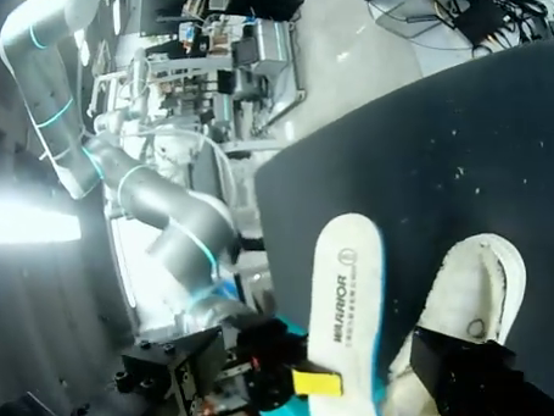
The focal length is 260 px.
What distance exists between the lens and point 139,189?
41.6 cm

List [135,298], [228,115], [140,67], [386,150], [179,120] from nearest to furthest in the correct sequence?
1. [386,150]
2. [140,67]
3. [228,115]
4. [179,120]
5. [135,298]

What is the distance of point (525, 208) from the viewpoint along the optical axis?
135mm

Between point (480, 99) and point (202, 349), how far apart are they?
265mm

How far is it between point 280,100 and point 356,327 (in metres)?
1.965

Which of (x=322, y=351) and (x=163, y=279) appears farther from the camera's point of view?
(x=163, y=279)

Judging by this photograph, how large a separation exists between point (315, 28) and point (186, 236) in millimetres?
1764

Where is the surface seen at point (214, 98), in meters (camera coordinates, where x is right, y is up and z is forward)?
(-0.819, 1.392, 2.996)

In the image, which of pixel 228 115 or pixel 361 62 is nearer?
pixel 361 62

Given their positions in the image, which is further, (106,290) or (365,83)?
(106,290)

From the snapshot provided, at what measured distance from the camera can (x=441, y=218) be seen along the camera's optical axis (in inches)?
8.63

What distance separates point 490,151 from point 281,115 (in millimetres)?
1992

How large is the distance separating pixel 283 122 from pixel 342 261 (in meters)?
2.044

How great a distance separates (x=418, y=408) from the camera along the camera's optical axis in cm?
16.1

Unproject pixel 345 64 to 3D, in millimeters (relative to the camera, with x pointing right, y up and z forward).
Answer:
(352, 852, 1297)

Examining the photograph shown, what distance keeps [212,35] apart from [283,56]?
1.269 m

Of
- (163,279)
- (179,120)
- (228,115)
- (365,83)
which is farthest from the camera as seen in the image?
(179,120)

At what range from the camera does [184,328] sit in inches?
13.89

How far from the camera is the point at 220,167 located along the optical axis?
125.4 cm

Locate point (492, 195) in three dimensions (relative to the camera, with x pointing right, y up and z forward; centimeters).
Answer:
(18.2, 1.8, 16.5)

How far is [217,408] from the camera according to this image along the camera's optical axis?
2.825 meters

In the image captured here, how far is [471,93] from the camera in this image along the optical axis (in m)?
0.166

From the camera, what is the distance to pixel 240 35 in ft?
5.751
